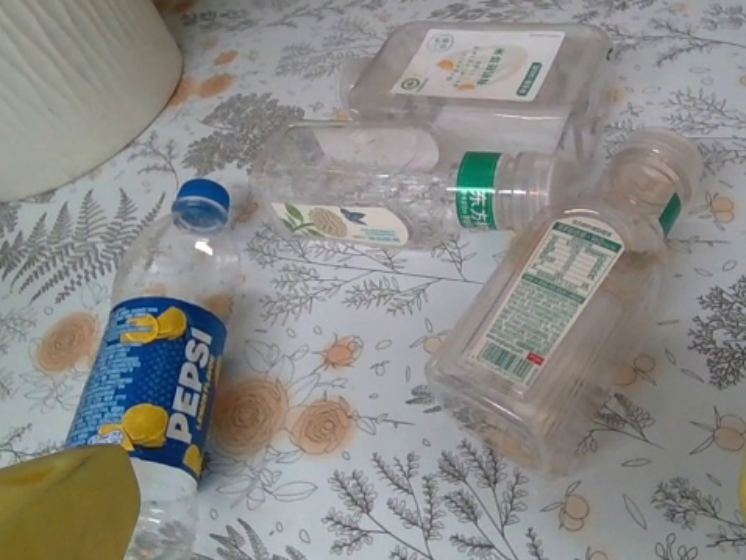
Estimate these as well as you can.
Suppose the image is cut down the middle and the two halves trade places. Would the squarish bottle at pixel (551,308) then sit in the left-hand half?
Yes.

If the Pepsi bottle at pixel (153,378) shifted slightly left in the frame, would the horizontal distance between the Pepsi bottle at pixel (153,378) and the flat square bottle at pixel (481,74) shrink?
No.

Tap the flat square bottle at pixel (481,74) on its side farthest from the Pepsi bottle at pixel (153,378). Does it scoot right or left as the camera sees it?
Left.

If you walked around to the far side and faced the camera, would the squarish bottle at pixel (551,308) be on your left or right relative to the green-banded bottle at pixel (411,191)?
Left.

